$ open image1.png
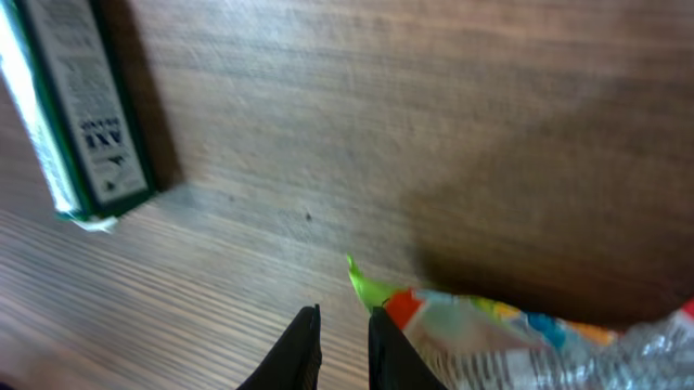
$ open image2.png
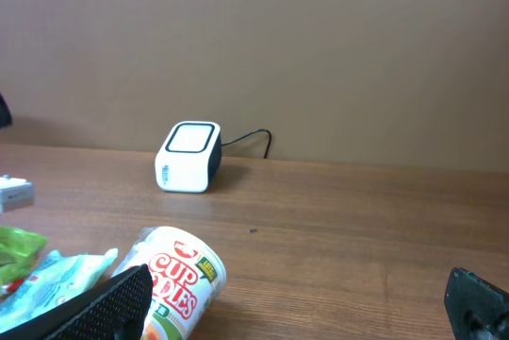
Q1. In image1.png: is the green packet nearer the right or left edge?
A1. left

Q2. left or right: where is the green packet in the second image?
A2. left

